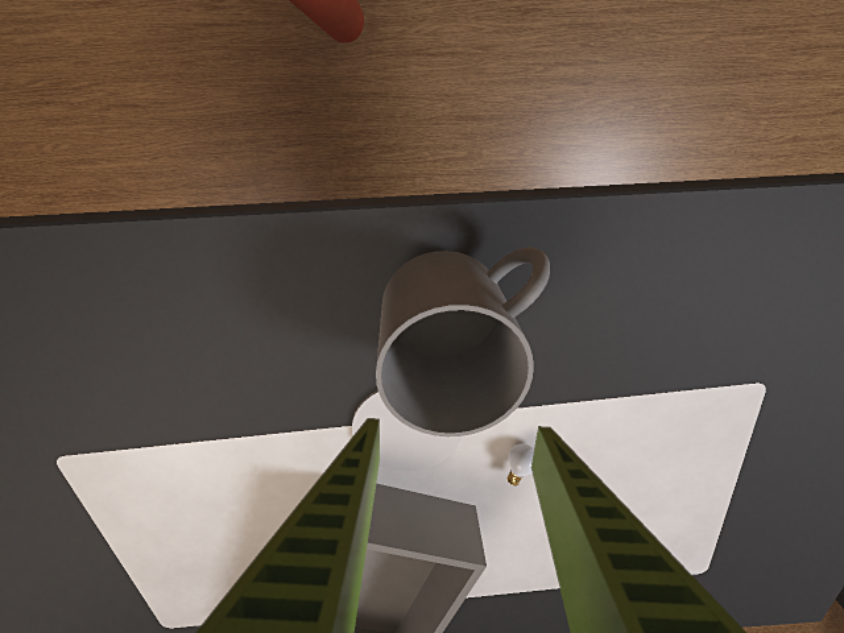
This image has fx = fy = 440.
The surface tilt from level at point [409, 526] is 90°.
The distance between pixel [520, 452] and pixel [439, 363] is 11.5cm.
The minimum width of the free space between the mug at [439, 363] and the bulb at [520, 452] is 10.4cm.
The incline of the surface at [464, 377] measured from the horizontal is 90°.
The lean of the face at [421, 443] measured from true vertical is 90°.
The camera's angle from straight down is 27°.
